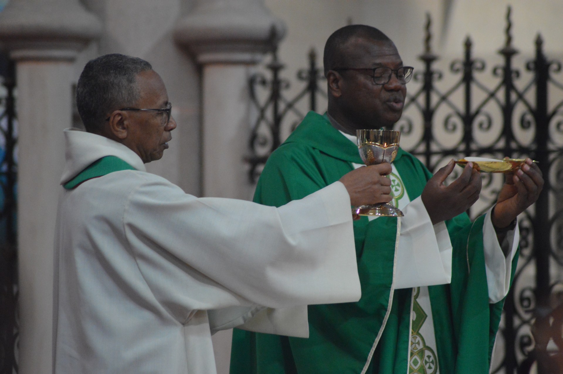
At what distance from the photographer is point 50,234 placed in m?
9.05

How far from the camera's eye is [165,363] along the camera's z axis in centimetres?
410

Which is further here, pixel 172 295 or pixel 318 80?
pixel 318 80

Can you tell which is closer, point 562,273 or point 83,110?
point 83,110

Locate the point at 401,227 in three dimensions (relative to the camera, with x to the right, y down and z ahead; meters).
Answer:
(0.44, 0.15, 5.07)

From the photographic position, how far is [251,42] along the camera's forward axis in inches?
359

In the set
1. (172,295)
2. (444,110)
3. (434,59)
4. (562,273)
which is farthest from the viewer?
(444,110)

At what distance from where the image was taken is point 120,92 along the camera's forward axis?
441cm

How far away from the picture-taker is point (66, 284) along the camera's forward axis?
4312mm

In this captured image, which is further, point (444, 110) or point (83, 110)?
point (444, 110)

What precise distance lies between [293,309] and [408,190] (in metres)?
1.32

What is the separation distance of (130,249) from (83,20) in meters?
4.97

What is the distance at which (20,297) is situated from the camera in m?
9.04

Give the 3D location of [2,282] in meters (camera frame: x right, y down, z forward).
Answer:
(-1.90, 0.65, 9.47)

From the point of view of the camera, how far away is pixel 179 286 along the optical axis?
4.14 m

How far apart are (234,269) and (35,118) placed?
512 centimetres

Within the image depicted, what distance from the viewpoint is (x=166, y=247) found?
13.4 feet

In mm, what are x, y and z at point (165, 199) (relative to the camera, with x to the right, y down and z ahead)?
(-344, 36, 4125)

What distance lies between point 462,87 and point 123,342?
40.4ft

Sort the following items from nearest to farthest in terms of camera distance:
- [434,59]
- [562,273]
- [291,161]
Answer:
[291,161] → [434,59] → [562,273]

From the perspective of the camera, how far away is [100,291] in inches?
163

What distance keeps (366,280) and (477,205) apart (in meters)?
10.2

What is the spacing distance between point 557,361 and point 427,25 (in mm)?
2757
